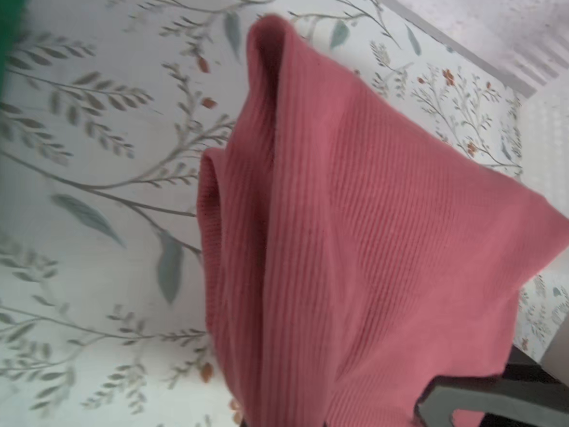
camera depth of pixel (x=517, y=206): 11.7 cm
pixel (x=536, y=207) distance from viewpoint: 11.9 cm
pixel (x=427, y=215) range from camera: 9.8 cm
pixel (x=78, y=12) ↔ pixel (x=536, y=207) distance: 23.8 cm
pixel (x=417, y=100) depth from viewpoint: 31.9 cm
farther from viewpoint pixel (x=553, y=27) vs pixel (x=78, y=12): Pixel (x=553, y=27)
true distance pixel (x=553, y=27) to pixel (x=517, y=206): 41.1 cm
